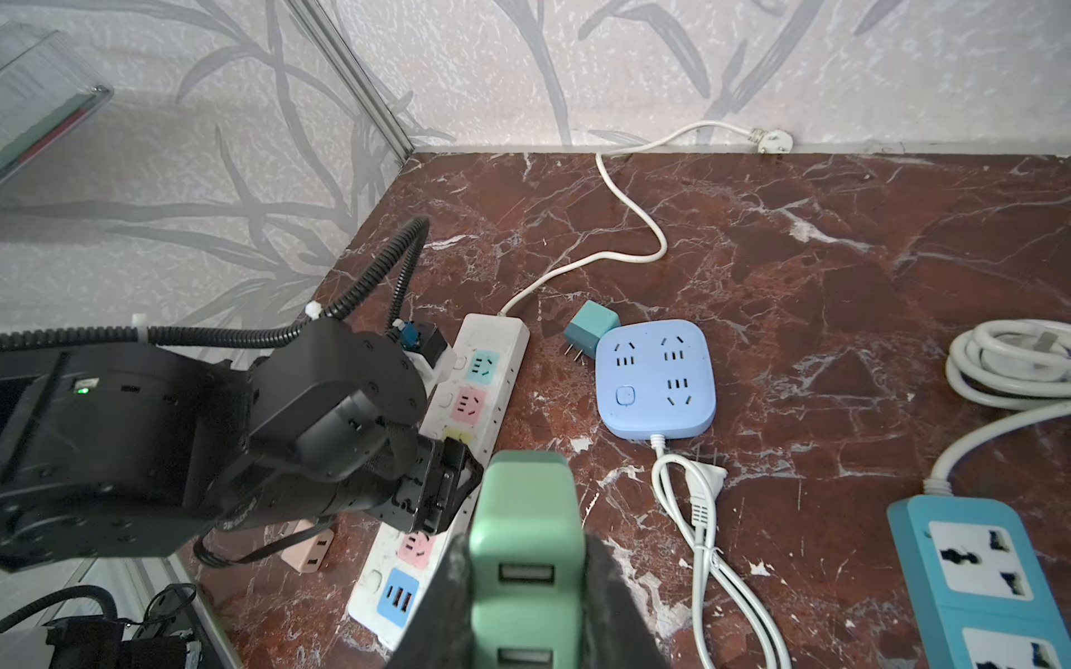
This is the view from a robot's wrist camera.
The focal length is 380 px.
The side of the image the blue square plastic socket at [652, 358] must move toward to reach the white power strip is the left.
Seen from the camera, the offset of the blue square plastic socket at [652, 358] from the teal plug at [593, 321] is 5 centimetres right, 3 centimetres down and 5 centimetres back.
